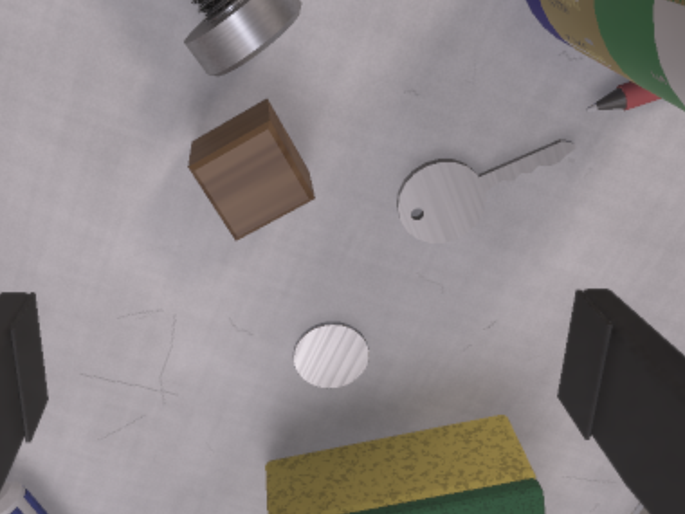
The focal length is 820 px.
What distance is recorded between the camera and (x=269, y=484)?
281mm

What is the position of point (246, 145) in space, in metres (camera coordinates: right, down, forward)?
(-0.026, -0.029, 0.216)

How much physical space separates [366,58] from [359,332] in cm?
9.0

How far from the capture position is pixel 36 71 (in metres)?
0.225

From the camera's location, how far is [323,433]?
0.291 metres

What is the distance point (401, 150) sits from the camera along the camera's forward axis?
0.249m

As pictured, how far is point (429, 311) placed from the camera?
0.899 feet

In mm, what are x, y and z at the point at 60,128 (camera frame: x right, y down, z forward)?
(-82, -38, 233)

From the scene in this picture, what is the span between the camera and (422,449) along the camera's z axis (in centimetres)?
28.3

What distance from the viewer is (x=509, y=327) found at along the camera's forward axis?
0.280 metres

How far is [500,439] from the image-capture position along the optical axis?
0.925 ft

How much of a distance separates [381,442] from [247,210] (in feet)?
0.362
